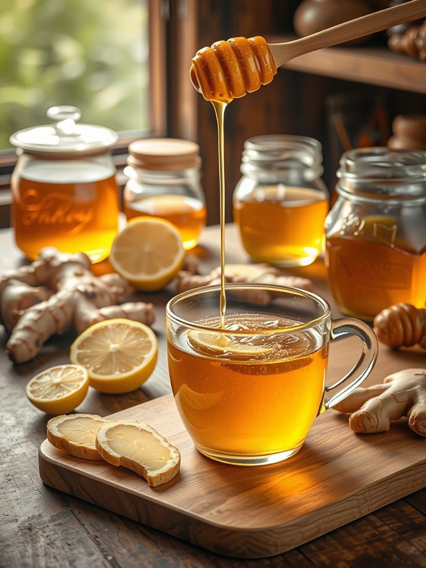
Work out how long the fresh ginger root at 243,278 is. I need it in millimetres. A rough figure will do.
~103 mm

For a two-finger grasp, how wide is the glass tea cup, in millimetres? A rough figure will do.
~103 mm

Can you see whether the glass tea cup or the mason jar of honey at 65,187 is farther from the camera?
The mason jar of honey

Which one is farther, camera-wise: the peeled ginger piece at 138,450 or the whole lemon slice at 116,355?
The whole lemon slice

